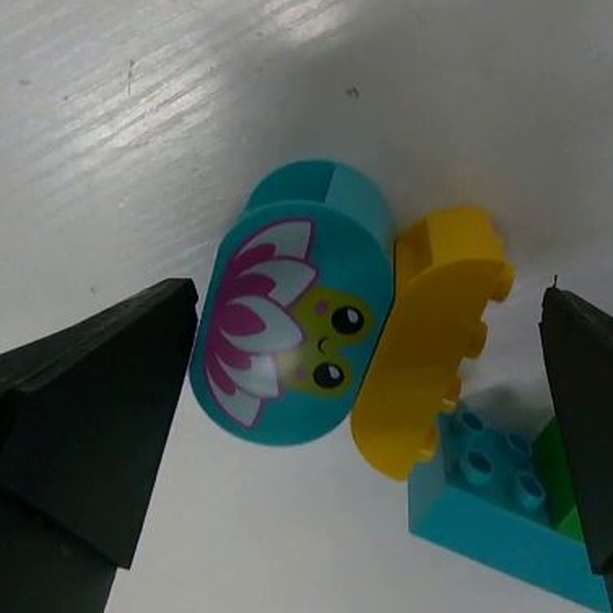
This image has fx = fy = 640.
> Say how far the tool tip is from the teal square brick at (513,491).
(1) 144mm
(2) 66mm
(2) 66mm
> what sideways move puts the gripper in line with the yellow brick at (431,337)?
right: 15mm
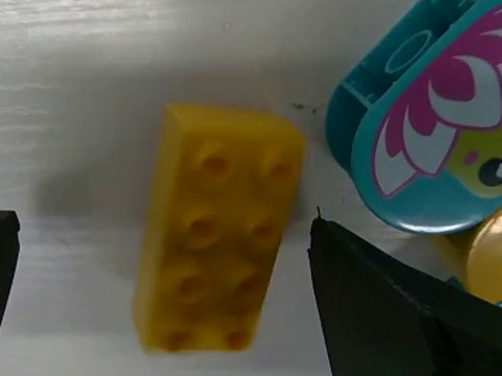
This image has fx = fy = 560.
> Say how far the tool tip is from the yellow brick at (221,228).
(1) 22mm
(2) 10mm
(1) 22mm
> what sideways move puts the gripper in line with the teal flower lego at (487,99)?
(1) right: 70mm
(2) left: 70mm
(1) right: 70mm
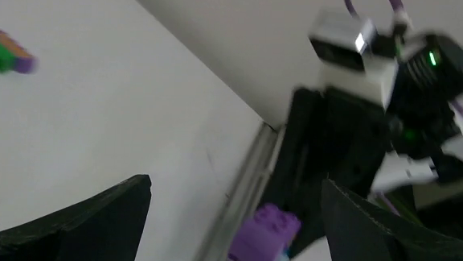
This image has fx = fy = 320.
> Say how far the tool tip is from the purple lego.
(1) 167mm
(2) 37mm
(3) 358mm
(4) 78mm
(4) 78mm
